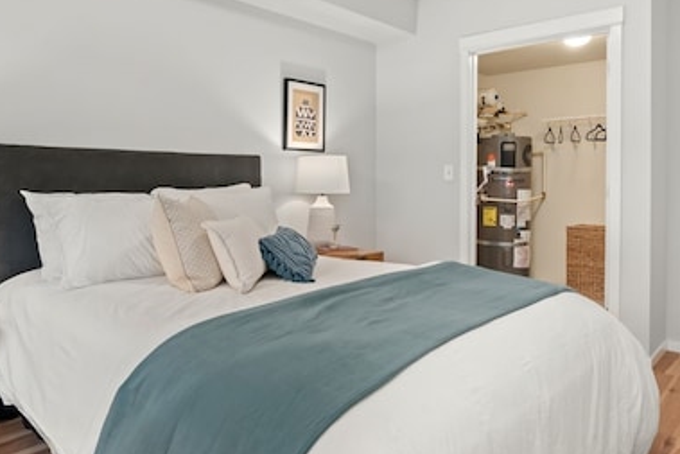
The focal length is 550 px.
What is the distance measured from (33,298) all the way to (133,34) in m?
1.60

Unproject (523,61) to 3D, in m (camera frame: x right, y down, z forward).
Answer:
(1.83, -1.68, 5.58)

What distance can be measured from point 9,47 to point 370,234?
10.2 ft

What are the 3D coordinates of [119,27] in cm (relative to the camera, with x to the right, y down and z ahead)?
(-122, -110, 283)

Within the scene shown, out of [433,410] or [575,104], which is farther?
[575,104]

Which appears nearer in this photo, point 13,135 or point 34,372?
point 34,372

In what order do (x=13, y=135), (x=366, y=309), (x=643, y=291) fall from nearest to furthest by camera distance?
(x=366, y=309), (x=13, y=135), (x=643, y=291)

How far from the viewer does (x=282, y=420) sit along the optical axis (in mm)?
1182

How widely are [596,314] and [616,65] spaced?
6.45 ft

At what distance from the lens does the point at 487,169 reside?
5.50 meters

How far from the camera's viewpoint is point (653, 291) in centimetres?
356

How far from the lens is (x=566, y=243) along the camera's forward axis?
5.72 m

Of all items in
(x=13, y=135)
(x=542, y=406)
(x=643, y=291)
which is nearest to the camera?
(x=542, y=406)

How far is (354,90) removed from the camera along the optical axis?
14.7 ft

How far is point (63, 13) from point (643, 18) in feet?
10.8

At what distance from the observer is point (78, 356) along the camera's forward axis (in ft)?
5.66

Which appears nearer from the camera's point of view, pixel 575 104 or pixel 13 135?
pixel 13 135

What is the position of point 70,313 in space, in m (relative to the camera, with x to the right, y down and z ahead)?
(-0.96, 0.30, 1.88)

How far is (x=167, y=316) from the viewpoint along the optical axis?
1783 millimetres

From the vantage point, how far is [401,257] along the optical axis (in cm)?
462

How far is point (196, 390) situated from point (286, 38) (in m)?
3.08

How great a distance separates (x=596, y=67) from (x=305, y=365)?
5349 mm

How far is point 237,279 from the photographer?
2198 millimetres
